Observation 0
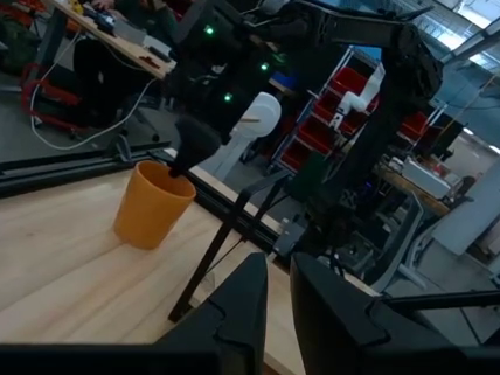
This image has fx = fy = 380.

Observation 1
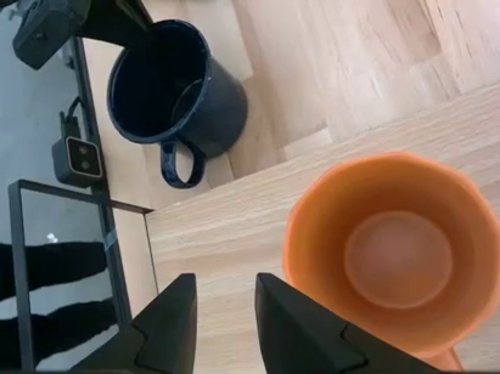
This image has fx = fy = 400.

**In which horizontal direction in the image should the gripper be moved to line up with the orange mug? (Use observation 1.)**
Right

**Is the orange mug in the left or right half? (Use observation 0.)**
Left

